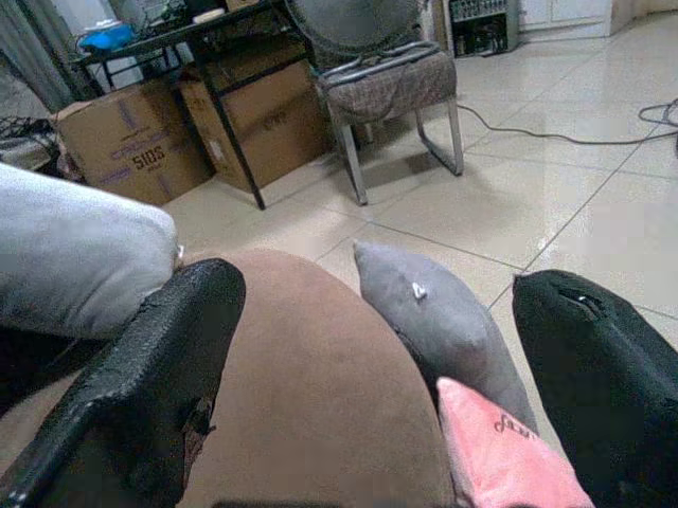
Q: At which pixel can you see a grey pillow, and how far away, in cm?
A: column 445, row 318, 50.5 cm
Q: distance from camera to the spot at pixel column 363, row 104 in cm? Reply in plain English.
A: The depth at the spot at pixel column 363, row 104 is 131.8 cm.
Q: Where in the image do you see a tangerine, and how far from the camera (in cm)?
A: I don't see the tangerine anywhere in the frame.
